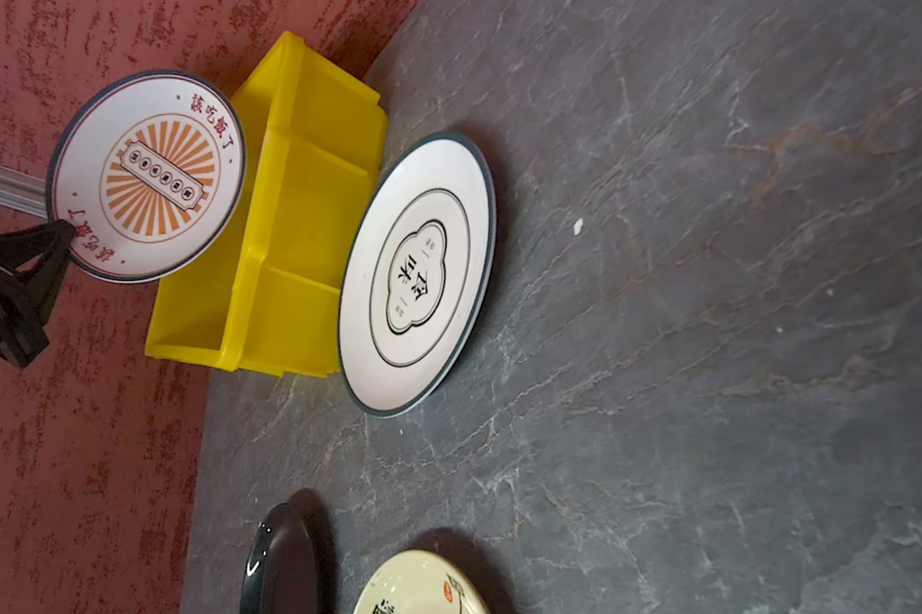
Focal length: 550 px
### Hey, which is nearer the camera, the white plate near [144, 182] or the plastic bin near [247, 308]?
That's the plastic bin.

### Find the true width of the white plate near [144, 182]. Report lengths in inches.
That'd be about 6.6 in.

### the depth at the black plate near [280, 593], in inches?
It's about 17.7 in away.

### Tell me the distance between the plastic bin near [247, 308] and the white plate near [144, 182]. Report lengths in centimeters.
I'd say 17.9 cm.

